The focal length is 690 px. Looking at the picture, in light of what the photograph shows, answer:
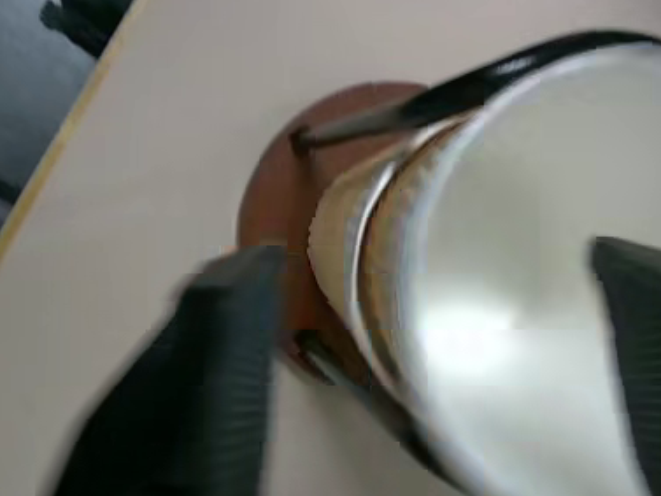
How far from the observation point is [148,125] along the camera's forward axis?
0.220m

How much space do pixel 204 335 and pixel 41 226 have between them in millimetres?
159

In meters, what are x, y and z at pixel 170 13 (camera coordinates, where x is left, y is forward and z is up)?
(0.051, 0.218, 0.076)

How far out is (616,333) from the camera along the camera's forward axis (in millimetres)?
93

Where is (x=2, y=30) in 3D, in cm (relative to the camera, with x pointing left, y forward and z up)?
(42.0, 87.8, 27.9)

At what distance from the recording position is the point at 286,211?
231mm

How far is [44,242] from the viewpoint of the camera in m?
0.215

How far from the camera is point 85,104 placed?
0.705ft

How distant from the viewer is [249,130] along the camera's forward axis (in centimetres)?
22.7

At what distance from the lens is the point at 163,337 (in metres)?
0.076

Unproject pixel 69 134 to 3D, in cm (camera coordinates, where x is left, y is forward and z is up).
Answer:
(8.1, 21.5, 3.6)

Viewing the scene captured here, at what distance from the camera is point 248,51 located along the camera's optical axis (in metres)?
0.225

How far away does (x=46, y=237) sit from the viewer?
0.215m

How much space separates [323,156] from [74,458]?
0.174 metres
